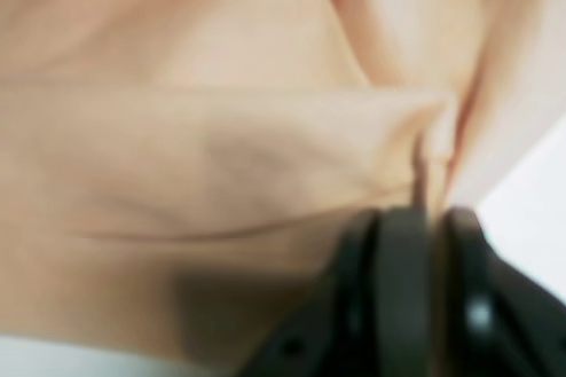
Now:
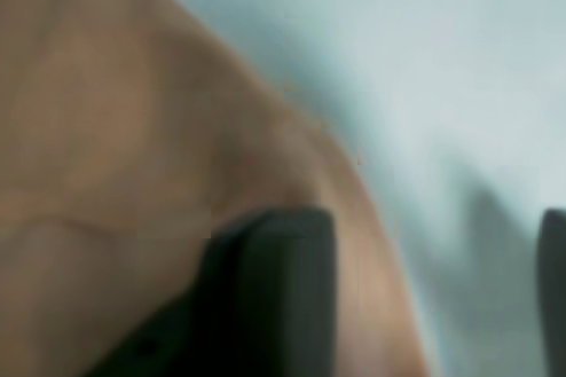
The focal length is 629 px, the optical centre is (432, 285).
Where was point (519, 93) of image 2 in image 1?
out of view
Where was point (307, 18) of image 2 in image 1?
out of view
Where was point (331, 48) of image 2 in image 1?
out of view
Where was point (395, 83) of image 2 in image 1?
out of view
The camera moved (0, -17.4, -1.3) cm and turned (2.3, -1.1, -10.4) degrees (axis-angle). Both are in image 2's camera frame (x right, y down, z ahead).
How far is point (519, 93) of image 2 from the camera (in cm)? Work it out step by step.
In image 1: out of view, so can't triangulate
Estimated depth: about 17.2 cm
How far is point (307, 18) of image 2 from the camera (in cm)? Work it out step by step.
In image 1: out of view, so can't triangulate
Estimated depth: about 18.2 cm
